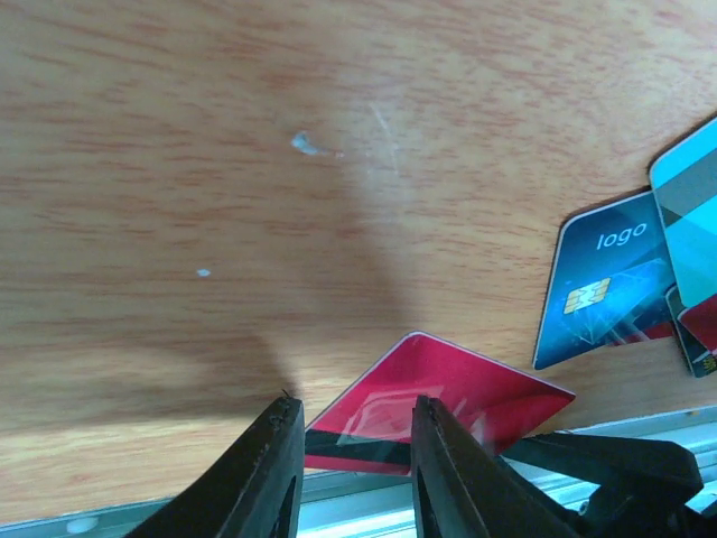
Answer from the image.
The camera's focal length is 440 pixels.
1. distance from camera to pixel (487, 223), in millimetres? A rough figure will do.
77mm
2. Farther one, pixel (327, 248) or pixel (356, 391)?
pixel (356, 391)
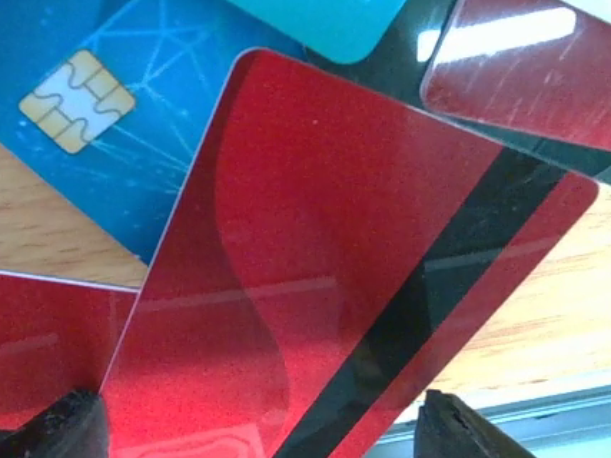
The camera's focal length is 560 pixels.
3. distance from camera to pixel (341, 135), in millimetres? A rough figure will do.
68mm
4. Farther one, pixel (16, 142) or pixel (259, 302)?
pixel (259, 302)
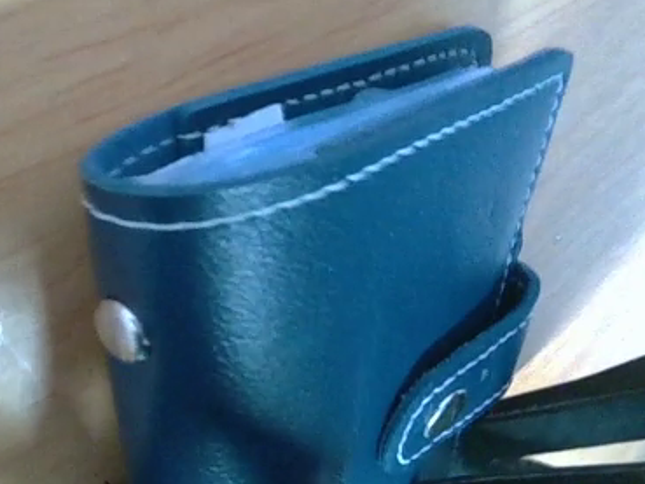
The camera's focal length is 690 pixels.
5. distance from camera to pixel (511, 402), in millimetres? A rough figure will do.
144mm
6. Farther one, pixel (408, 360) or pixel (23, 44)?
pixel (408, 360)
